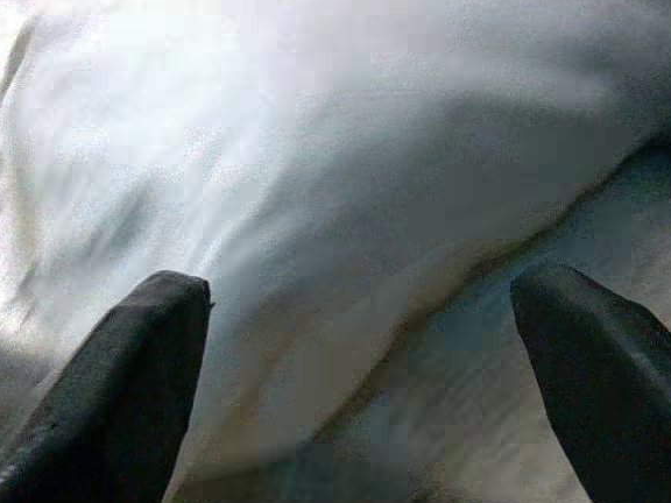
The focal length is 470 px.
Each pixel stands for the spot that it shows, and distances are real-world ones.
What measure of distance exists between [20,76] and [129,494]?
313 mm

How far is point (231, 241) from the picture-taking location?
0.448 ft

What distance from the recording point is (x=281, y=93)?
152 millimetres

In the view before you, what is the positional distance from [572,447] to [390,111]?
4.41 inches

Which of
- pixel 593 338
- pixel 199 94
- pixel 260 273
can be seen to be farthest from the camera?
pixel 199 94

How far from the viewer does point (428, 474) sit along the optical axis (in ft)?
0.66

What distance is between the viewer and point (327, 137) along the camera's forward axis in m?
0.15

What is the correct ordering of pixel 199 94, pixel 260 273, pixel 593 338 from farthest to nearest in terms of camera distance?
pixel 199 94 > pixel 260 273 > pixel 593 338

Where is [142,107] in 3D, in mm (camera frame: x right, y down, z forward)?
(-73, -55, 179)

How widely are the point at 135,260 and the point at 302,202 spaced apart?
0.06 metres

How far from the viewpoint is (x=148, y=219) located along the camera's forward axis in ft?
0.52

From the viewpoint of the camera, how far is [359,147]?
0.490 feet

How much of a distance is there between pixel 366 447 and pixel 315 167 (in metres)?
0.13

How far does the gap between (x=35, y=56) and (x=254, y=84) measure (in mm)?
196

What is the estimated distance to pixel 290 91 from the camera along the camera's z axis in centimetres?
15.2

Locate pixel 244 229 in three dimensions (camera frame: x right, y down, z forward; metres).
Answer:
(-0.027, -0.006, 0.137)

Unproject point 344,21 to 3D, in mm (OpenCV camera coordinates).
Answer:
(3, -85, 174)

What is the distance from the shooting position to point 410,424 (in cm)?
20.8

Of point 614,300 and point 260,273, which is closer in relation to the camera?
point 614,300

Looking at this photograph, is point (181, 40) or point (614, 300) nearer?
point (614, 300)

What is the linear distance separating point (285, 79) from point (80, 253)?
0.348 ft

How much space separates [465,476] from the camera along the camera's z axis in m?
0.20

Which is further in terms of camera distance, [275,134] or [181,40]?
[181,40]
